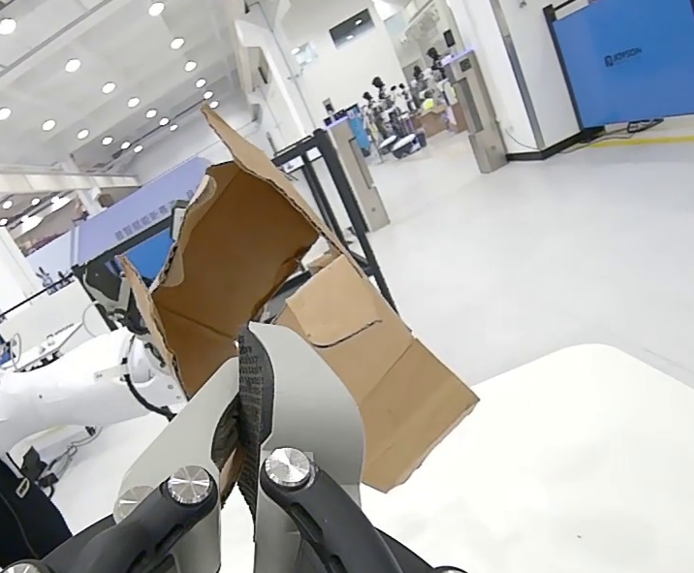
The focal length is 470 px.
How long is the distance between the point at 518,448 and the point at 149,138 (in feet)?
20.893

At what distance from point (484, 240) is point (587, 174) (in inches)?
38.70

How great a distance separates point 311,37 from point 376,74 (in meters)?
0.937

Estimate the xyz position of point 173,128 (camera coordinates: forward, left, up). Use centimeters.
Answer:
(572.1, 223.2, 190.7)

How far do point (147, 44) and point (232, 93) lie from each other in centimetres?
114.6

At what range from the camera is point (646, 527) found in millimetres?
392

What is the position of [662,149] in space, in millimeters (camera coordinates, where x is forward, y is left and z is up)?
(3488, -2006, 860)

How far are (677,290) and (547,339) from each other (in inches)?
19.92

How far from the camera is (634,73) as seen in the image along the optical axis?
383.4 cm

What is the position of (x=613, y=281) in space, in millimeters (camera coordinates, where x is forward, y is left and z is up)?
(2221, -1106, -1)

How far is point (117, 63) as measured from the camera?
218.88 inches

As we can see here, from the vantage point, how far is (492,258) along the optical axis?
119.12 inches

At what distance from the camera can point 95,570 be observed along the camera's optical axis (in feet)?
0.193

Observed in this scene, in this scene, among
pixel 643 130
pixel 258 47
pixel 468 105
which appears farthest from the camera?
pixel 258 47

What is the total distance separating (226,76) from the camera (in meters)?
6.207

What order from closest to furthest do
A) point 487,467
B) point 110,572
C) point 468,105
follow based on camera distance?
1. point 110,572
2. point 487,467
3. point 468,105

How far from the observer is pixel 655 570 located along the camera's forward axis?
1.166ft

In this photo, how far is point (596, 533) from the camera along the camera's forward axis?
40.1 centimetres

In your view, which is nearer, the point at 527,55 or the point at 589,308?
the point at 589,308

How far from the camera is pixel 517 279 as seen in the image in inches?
103.36

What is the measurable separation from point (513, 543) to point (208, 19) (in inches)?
270.12

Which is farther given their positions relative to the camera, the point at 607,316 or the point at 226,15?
the point at 226,15

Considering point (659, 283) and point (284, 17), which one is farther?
point (284, 17)
